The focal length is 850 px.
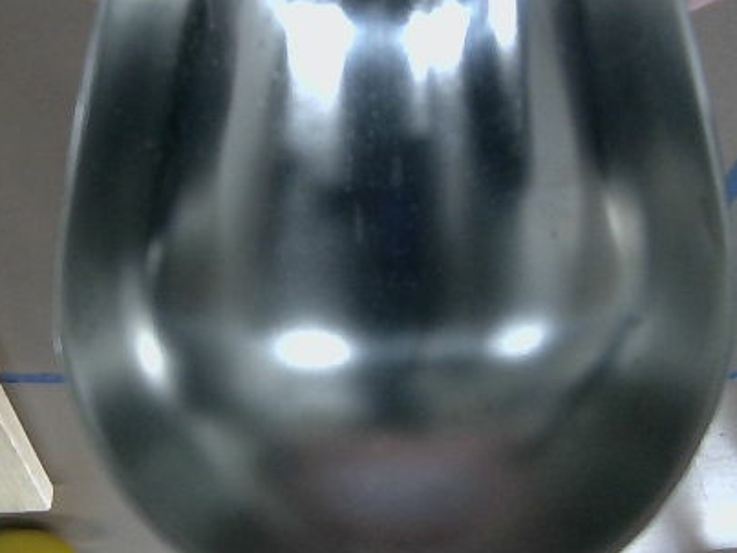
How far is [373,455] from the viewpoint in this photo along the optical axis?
0.107m

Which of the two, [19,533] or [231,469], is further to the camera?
[19,533]

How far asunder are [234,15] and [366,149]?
2.4cm

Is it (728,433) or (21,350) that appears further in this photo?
(728,433)

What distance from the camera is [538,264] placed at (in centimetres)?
10.9

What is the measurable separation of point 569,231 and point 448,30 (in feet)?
0.098

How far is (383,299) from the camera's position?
0.105 m

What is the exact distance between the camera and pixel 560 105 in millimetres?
110

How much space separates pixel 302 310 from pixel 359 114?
2.6 centimetres

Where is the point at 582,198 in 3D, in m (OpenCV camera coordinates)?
(0.027, -0.010, 0.110)

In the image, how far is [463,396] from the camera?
0.354ft

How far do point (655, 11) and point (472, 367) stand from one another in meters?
0.053

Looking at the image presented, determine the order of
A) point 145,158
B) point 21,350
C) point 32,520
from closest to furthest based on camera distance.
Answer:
point 145,158 < point 21,350 < point 32,520

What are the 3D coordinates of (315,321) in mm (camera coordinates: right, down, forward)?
(-7, 6, 105)

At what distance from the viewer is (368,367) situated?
106 mm

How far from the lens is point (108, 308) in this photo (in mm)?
106

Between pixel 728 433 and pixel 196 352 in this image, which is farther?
pixel 728 433

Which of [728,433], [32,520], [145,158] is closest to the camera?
[145,158]

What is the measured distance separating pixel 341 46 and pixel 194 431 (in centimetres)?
5.2

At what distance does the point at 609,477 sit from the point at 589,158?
0.041 meters

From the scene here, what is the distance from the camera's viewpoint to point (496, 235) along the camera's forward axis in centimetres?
10.8

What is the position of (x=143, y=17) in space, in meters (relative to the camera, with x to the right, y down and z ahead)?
(-0.029, -0.033, 0.106)

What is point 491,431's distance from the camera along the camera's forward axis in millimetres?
109
